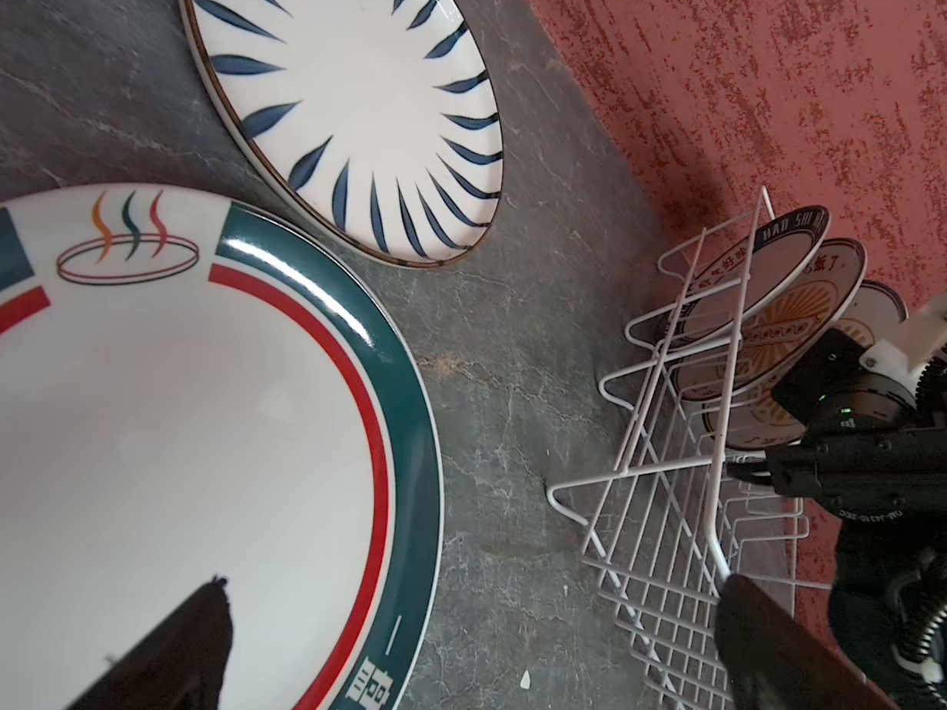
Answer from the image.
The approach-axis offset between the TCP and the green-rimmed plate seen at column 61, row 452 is 5.3 cm.
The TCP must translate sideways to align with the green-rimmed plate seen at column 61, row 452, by 11.3 cm left.
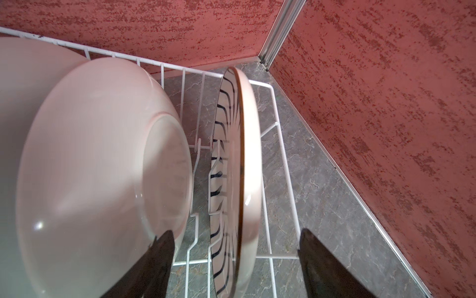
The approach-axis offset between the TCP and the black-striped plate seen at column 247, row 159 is 1.9 cm.
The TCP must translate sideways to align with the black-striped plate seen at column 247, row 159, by 0.8 cm right.
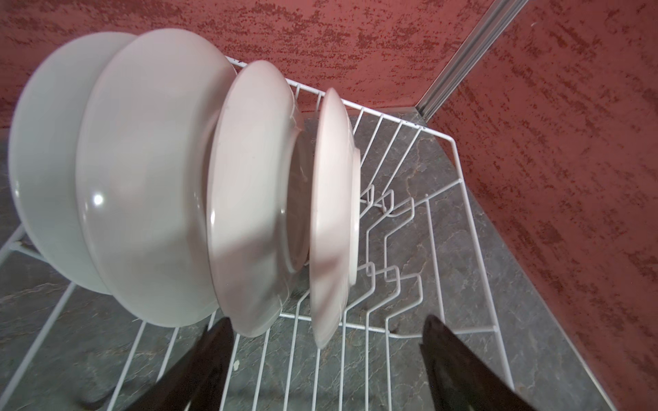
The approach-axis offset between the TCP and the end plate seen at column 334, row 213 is 4.9 cm.
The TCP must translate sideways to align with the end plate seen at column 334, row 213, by 0.7 cm right.
